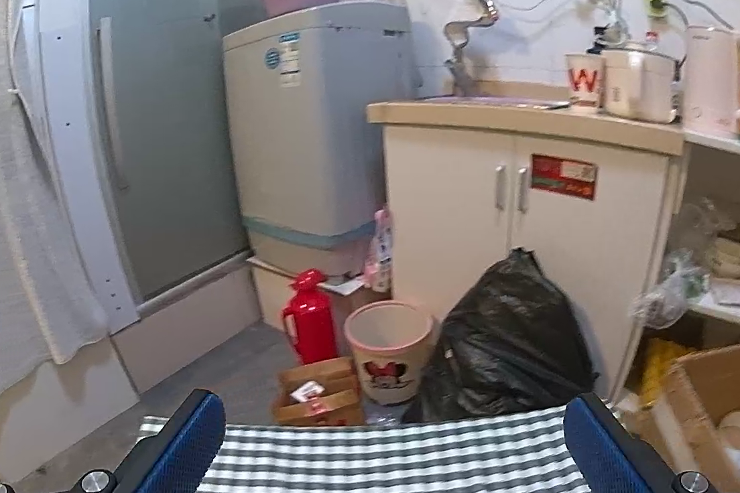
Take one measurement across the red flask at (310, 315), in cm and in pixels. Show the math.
True span ~ 13.9 cm
Edges: (283, 321), (331, 312)
Span in pixels = sqrt((331 - 283)**2 + (321 - 312)**2) = 49 px
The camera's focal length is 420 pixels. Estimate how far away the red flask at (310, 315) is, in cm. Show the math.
Depth = focal length * true span / span in pixels = 420 * 13.9 / 49 = 119.1 cm
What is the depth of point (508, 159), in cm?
85.6
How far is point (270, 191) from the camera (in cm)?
120.6
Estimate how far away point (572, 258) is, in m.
0.859
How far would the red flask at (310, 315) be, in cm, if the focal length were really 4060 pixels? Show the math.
Depth = focal length * true span / span in pixels = 4060 * 13.9 / 49 = 1151.7 cm
